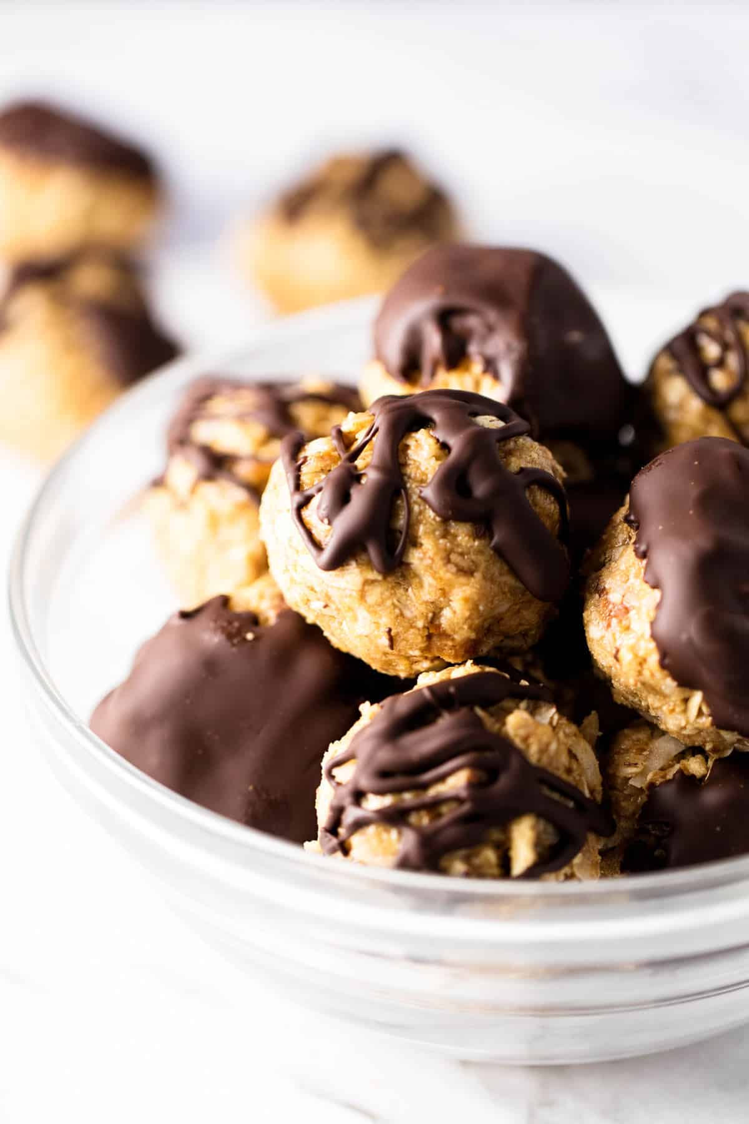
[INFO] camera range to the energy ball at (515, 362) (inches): 9.8
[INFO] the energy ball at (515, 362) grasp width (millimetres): 39
